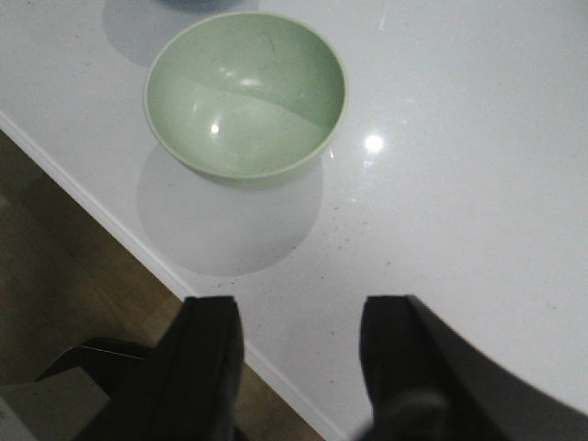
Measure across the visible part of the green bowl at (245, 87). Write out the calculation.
True span: about 12.8 cm
Opposite edges: (144, 98), (344, 98)
Span in pixels = 344 - 144 = 200 px
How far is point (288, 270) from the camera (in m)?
0.305
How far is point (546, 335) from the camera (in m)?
0.283
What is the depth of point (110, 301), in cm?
101.4
